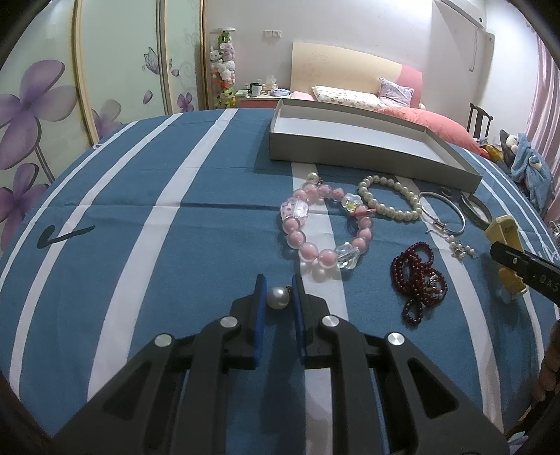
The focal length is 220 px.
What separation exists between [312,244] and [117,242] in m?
0.161

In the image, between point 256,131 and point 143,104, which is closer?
point 256,131

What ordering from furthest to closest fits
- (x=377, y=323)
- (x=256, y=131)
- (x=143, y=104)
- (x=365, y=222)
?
(x=143, y=104) → (x=256, y=131) → (x=365, y=222) → (x=377, y=323)

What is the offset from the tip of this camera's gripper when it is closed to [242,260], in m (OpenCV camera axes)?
(-0.025, -0.013, 0.012)

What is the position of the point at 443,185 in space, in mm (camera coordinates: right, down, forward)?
(232, -61, 235)

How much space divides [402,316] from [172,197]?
214mm

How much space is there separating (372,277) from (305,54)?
7.284ft

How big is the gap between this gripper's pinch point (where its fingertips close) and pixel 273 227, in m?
0.050

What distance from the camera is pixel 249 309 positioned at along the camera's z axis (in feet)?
0.267

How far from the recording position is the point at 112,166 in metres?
0.241

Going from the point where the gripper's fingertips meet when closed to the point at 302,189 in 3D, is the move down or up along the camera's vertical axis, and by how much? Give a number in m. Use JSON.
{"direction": "up", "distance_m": 0.069}

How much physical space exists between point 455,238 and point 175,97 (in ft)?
5.708

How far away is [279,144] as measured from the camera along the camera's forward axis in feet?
0.732

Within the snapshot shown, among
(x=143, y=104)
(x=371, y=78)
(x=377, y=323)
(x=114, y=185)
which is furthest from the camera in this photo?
(x=371, y=78)

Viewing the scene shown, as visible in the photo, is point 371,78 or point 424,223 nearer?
point 424,223

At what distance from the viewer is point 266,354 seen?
0.101 m

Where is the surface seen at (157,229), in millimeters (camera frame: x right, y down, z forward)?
(-101, 1, 158)

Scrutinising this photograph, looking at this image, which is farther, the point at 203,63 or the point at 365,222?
the point at 203,63

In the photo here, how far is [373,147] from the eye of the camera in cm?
21.3

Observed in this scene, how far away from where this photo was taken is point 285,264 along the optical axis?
0.468 ft

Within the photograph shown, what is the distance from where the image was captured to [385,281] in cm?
13.4

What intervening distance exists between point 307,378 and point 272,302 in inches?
1.88

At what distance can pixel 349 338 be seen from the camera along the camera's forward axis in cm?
6.3

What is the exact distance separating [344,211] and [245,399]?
0.526ft

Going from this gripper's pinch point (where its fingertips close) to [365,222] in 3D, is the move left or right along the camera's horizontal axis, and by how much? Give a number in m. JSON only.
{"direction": "right", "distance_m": 0.069}

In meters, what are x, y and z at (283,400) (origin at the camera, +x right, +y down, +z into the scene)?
(0.002, 0.086, 0.083)

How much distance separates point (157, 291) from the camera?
0.397 feet
